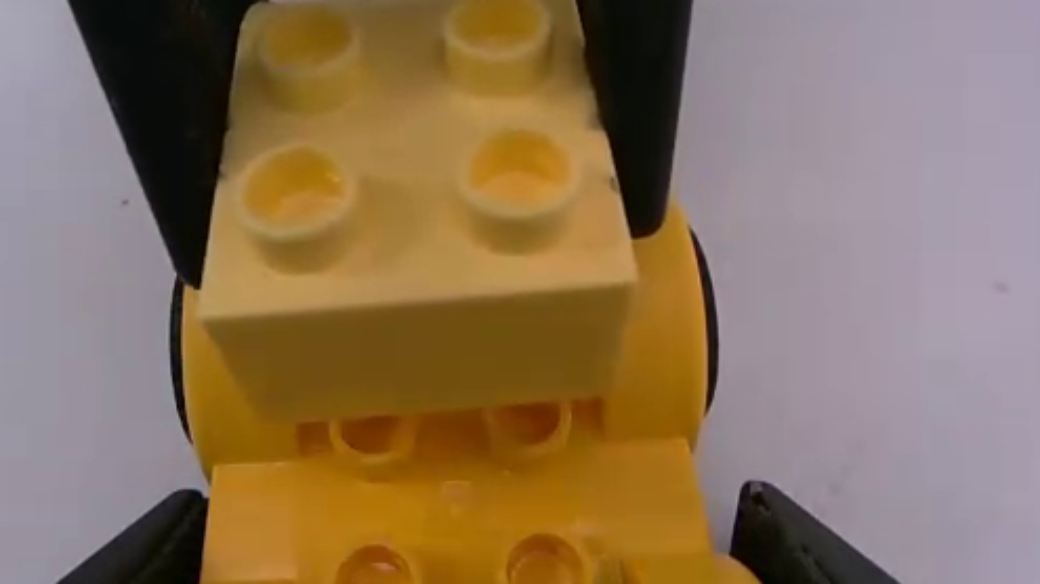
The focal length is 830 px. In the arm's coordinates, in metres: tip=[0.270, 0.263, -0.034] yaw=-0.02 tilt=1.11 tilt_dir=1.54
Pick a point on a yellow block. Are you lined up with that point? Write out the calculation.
Yellow block: at (417, 253)
Spot straight below the gripper: (470, 534)
Offset right in the picture ≈ -0.005 m
Offset up in the picture ≈ 0.008 m
Picture right, in the arm's axes = (cos(yaw), sin(yaw)) = (cos(-0.02), sin(-0.02)) = (1.000, -0.020)
Picture up, in the arm's axes = (-sin(yaw), cos(yaw)) = (0.020, 1.000)
Move = offset right × picture right + offset up × picture up = -0.005 × (1.000, -0.020) + 0.008 × (0.020, 1.000) = (-0.005, 0.008) m
New position = tip + move = (0.270, 0.263) + (-0.005, 0.008) = (0.265, 0.271) m
Distance to move = √((-0.005)² + 0.008²) = 0.009 m
Lined up (within 0.02 m)? 0.009 < 0.02, so yes
